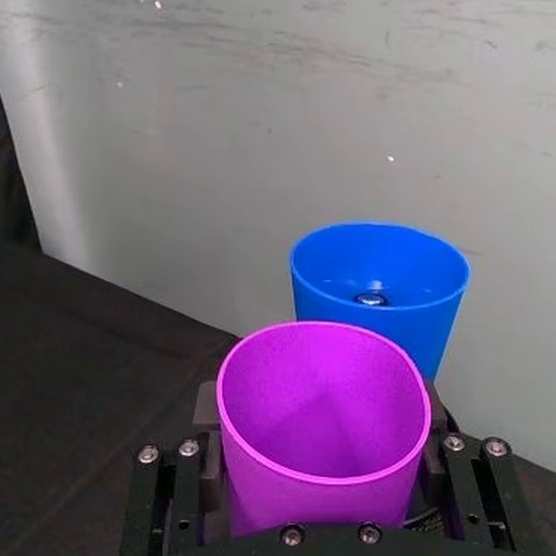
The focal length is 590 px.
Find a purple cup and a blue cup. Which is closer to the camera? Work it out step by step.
Purple cup: pixel (322, 400), depth ≈ 16.0 cm
Blue cup: pixel (391, 280), depth ≈ 23.5 cm
Compare the depths: 16.0 < 23.5
Answer: purple cup
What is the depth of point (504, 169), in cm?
58.5
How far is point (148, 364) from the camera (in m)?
0.418
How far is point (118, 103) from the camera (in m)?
0.849
